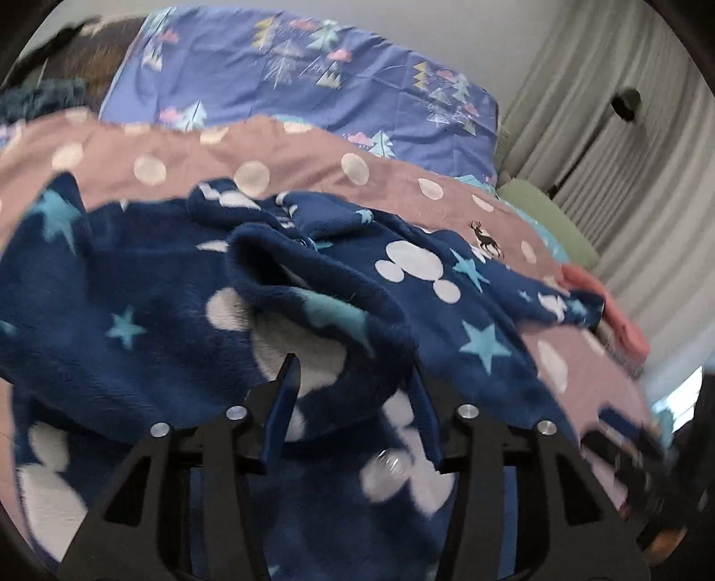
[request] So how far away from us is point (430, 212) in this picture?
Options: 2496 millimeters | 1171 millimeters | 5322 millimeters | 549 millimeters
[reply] 549 millimeters
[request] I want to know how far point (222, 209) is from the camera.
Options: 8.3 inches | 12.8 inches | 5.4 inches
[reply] 8.3 inches
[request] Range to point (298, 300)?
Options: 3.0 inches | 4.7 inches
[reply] 4.7 inches
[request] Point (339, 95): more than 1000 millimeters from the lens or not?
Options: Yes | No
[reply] No
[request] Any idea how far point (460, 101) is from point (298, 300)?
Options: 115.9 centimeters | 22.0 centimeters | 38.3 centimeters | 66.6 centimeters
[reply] 115.9 centimeters
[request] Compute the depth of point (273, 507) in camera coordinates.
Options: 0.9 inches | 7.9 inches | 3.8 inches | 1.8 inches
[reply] 3.8 inches
